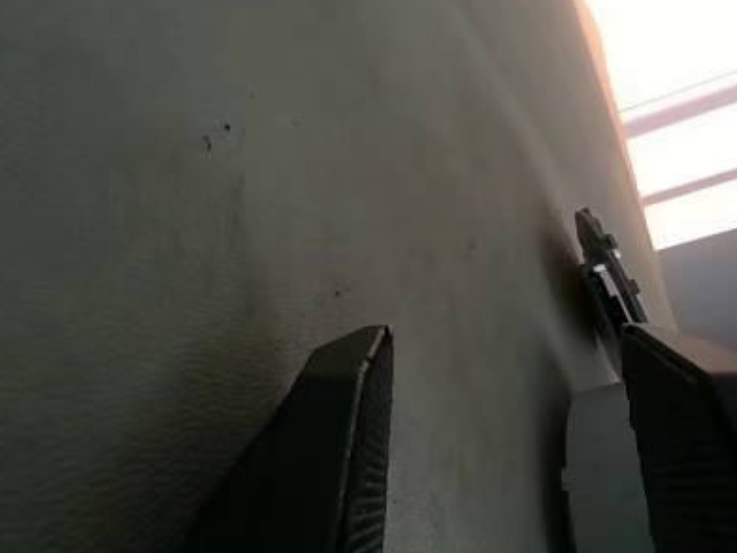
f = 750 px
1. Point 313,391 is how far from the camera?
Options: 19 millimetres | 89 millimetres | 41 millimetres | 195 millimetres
89 millimetres
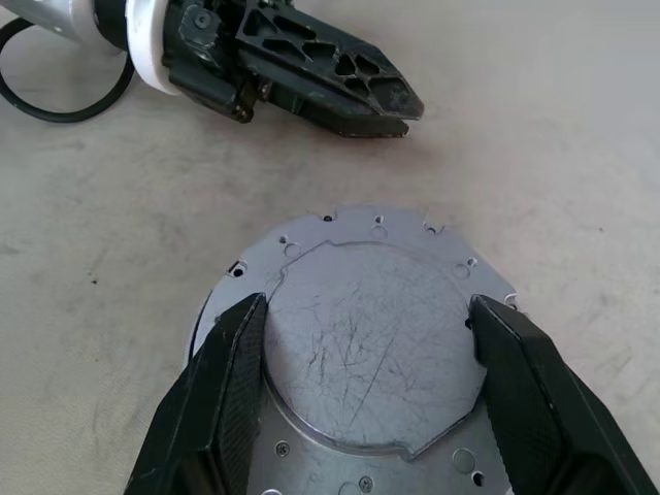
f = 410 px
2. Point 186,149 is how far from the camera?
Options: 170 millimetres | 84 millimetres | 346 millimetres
170 millimetres
